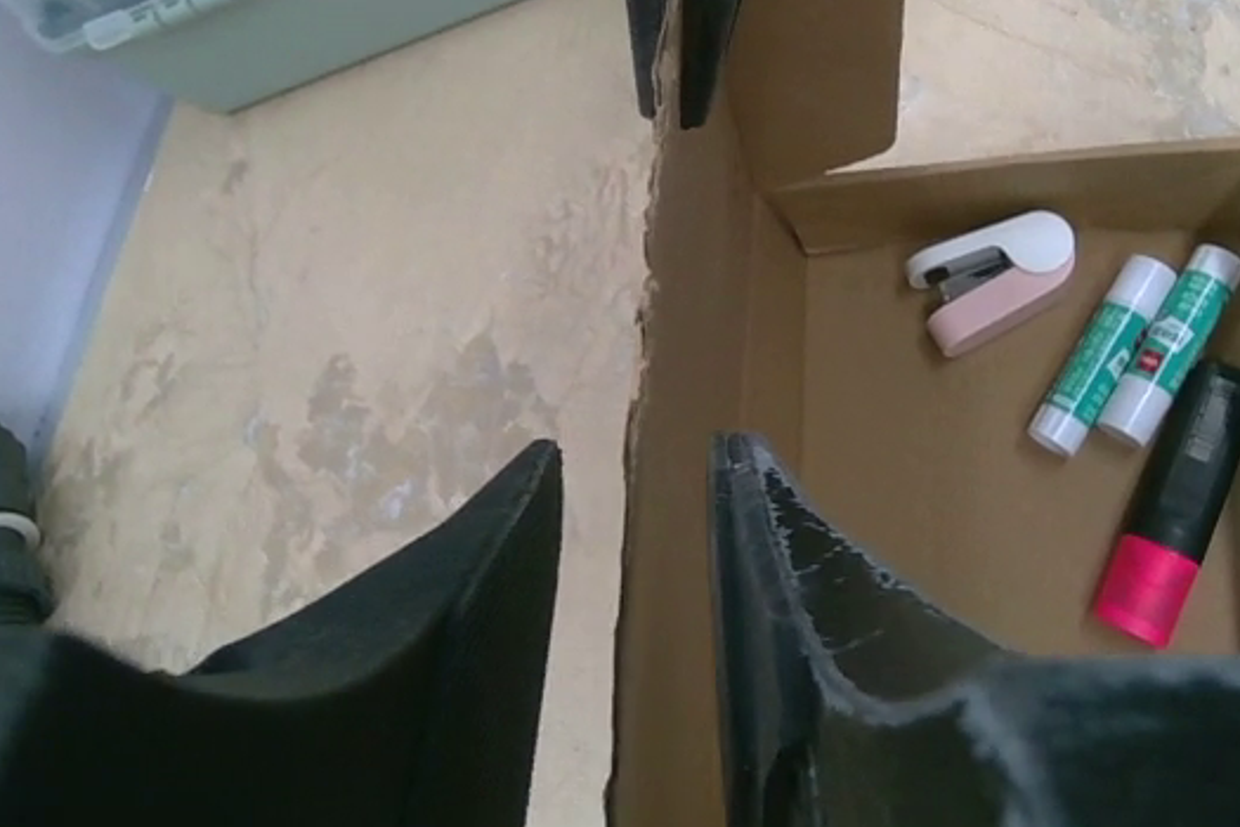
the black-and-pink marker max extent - 4.1 inches
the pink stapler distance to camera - 15.9 inches
